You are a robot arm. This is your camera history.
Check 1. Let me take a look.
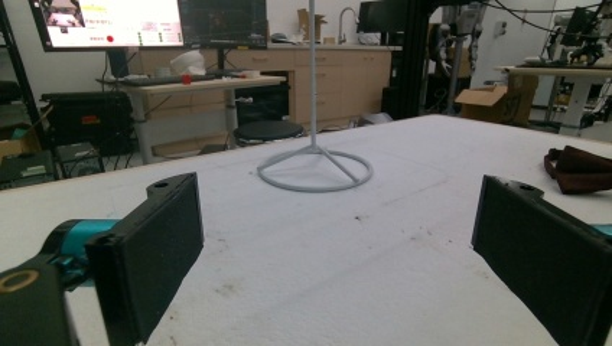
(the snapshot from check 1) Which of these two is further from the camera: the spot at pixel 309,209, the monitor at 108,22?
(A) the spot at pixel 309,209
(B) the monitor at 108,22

B

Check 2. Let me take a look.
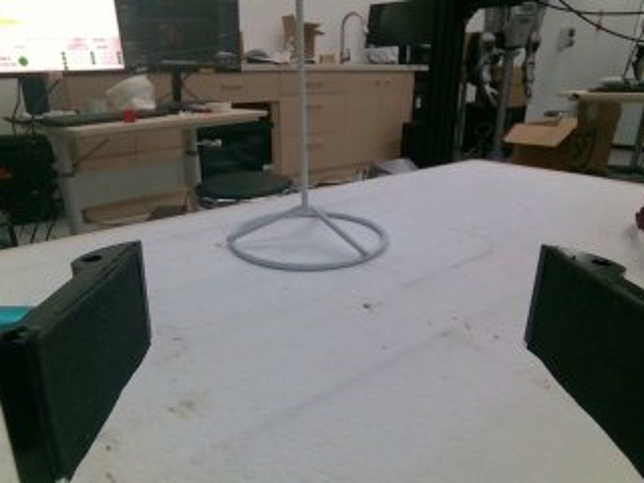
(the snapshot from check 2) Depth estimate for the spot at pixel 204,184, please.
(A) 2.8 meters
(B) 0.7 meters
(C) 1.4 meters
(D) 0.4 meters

C

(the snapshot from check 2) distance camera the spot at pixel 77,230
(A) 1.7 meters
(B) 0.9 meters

A

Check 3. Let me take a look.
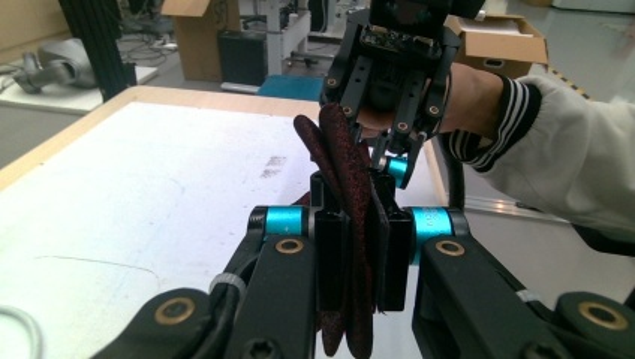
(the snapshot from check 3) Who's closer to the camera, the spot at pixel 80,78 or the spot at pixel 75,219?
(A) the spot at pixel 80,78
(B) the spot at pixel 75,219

B

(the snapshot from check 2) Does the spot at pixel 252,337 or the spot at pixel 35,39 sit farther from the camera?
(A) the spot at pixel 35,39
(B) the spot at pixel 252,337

A

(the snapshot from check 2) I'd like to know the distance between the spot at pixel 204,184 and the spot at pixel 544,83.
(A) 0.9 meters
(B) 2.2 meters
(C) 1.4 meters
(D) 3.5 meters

D

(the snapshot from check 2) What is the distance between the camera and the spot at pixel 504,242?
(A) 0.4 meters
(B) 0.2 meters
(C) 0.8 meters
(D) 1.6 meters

A

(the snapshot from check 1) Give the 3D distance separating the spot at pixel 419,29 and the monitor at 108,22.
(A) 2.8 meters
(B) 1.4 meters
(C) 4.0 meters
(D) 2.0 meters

B

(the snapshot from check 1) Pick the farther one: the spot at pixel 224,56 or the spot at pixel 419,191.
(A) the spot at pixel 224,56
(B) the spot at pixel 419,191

A

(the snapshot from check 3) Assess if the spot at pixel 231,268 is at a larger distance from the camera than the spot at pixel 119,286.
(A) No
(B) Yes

A

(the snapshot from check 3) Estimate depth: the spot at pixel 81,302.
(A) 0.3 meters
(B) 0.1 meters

A

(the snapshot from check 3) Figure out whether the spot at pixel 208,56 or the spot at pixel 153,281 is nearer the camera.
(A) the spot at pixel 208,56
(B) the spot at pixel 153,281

B

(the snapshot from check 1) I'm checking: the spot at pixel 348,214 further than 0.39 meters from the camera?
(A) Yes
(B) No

B

